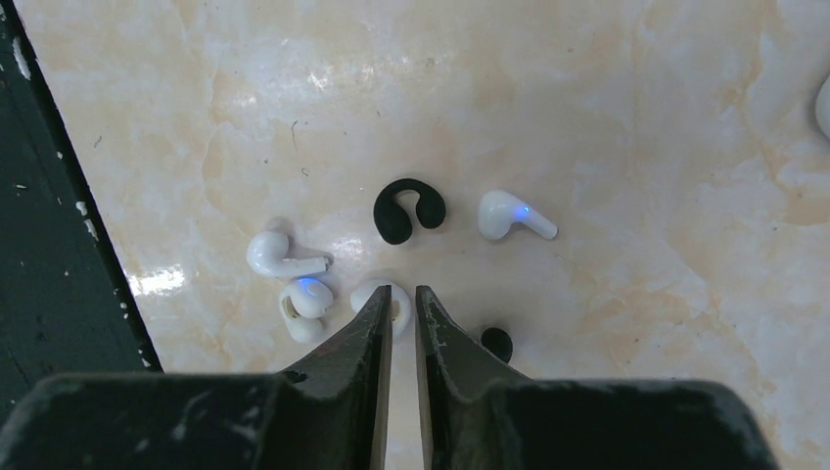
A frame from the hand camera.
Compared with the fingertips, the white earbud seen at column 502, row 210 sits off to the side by 35 millimeters right.
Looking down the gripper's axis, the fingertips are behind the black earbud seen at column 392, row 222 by 25 millimeters.
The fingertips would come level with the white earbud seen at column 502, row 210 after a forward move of 25 millimeters.
